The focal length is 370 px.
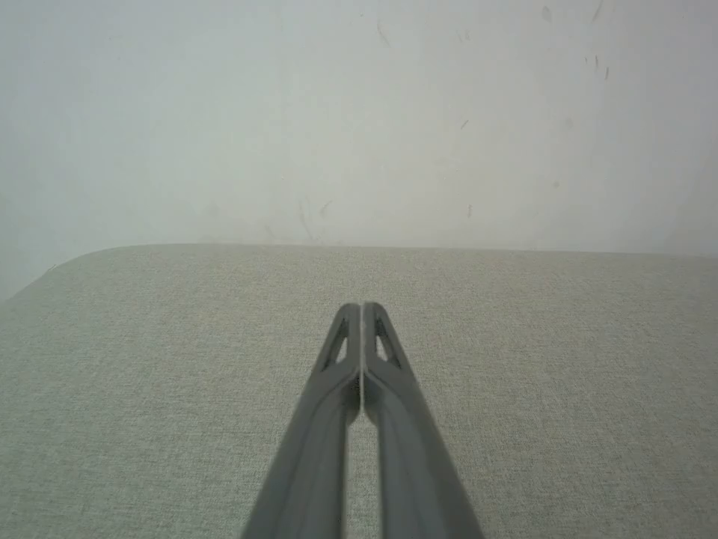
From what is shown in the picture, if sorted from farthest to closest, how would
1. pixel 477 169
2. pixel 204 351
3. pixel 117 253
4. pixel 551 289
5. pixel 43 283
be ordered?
1. pixel 477 169
2. pixel 117 253
3. pixel 43 283
4. pixel 551 289
5. pixel 204 351

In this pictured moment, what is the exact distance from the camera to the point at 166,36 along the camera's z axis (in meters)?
0.46

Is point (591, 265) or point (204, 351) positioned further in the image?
point (591, 265)

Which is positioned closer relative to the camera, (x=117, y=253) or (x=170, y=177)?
(x=117, y=253)

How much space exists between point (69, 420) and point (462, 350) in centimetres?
26.2

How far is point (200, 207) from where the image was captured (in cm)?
60.4

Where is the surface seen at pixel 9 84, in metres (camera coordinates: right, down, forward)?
(-0.489, -0.258, 0.500)

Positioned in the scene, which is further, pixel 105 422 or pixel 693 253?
pixel 693 253

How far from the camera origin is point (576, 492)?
0.18 m

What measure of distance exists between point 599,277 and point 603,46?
1.043 feet

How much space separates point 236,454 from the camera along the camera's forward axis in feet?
0.69

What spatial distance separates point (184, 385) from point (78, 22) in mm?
501

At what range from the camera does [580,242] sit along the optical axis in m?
0.60

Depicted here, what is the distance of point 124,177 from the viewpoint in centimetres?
58.0

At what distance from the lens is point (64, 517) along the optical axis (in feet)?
0.61

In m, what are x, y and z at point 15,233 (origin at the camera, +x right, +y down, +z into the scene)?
(-0.608, -0.063, 0.651)

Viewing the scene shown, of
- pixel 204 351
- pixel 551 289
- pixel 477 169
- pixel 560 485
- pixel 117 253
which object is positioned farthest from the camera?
pixel 477 169

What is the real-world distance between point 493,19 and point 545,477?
48.8 cm

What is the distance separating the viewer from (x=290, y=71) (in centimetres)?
48.0

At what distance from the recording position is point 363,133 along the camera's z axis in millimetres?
522

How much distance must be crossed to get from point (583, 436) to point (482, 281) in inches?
6.67

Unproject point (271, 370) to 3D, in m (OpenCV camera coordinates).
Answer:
(-0.061, 0.070, 0.260)

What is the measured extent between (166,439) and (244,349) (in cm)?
7.7
